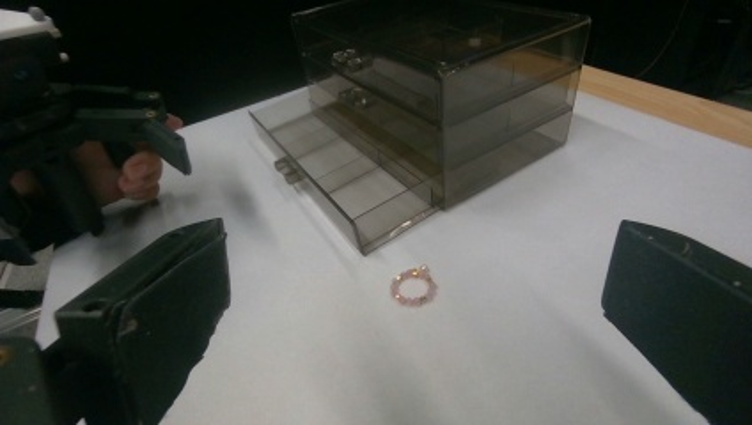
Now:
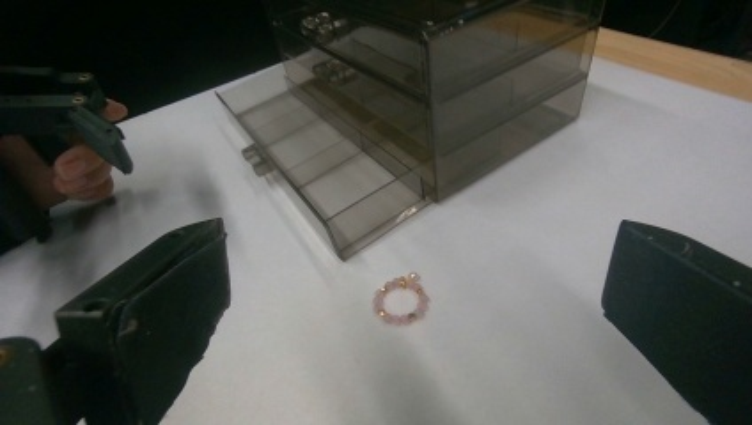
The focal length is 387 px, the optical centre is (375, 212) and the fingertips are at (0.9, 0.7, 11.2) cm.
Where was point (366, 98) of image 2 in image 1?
[384, 121]
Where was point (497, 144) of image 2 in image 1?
[495, 163]
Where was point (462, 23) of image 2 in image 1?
[467, 64]
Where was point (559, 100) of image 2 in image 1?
[549, 127]
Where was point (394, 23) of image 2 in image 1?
[412, 61]
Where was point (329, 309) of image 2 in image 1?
[352, 293]
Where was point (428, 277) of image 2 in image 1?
[436, 269]
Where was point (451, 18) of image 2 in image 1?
[461, 60]
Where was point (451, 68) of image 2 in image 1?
[459, 98]
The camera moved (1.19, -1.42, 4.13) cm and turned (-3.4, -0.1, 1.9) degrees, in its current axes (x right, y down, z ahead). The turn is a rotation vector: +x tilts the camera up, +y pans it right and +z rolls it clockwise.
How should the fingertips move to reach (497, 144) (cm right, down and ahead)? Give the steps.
Same point in image 1: (495, 163)
Lens distortion: small
Corrected for the turn = (495, 163) rotated by (3.4, 0.1, -1.9) degrees = (495, 135)
Parallax in y = 135 − 144 = -9 px, too small to triangulate
Estimated depth ≈ 24.2 cm
Right of the camera = (x − centre x) × depth ÷ focal length = (497 − 375) × 24.2 ÷ 387 = 7.6 cm
Down from the camera = (y − centre y) × depth ÷ focal length = (144 − 212) × 24.2 ÷ 387 = -4.3 cm
Offset = (right, down, depth) − fingertips = (7.6, -4.3, 24.2) − (0.9, 0.7, 11.2) = (6.7, -5.0, 13.0) cm
Would closing now pinch that exact spot? no
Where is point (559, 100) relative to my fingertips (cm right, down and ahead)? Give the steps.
Same point in image 1: (549, 127)
Lens distortion: small
Corrected for the turn = (549, 127) rotated by (3.4, 0.1, -1.9) degrees = (549, 97)
Parallax in x = 549 − 559 = -10 px
Pixels from centre = 549 − 375 = 174 px
Depth = (focal length × move right − pixels from centre × move ahead) ÷ parallax = (387 × 1.19 − 174 × 4.13) ÷ (-10) = (460.53 − 718.62) ÷ (-10) = -258.09 ÷ (-10) = 25.8 cm
Right of the camera = (x − centre x) × depth ÷ focal length = (559 − 375) × 25.8 ÷ 387 = 12.3 cm
Down from the camera = (y − centre y) × depth ÷ focal length = (100 − 212) × 25.8 ÷ 387 = -7.5 cm
Offset = (right, down, depth) − fingertips = (12.3, -7.5, 25.8) − (0.9, 0.7, 11.2) = (11.4, -8.2, 14.6) cm
Would closing now pinch that exact spot? no
